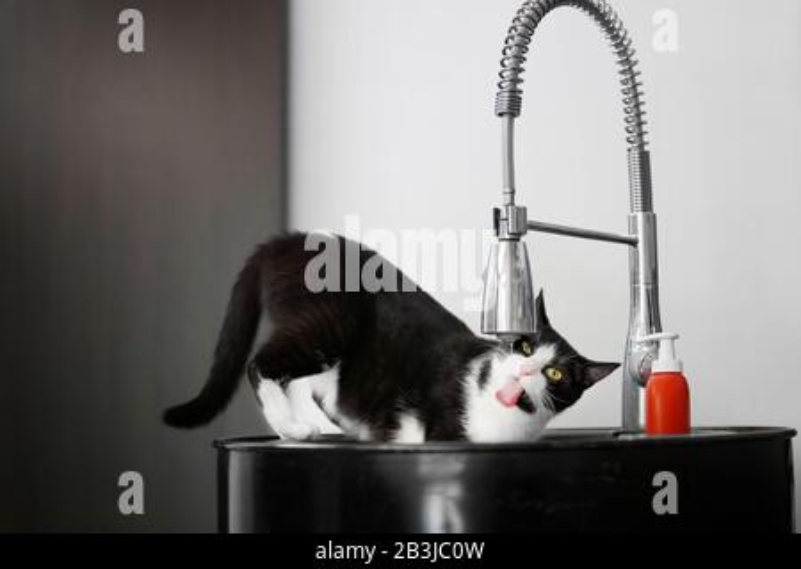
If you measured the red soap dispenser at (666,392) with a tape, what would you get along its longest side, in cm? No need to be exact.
approx. 11 centimeters
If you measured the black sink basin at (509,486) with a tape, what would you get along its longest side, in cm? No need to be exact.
approx. 54 centimeters
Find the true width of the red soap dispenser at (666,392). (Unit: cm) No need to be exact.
approx. 5 centimeters
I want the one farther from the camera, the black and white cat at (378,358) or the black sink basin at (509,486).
the black and white cat
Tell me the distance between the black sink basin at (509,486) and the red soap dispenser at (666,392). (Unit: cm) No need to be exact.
approx. 33 centimeters
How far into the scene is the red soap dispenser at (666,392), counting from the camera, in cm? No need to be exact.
approx. 164 centimeters
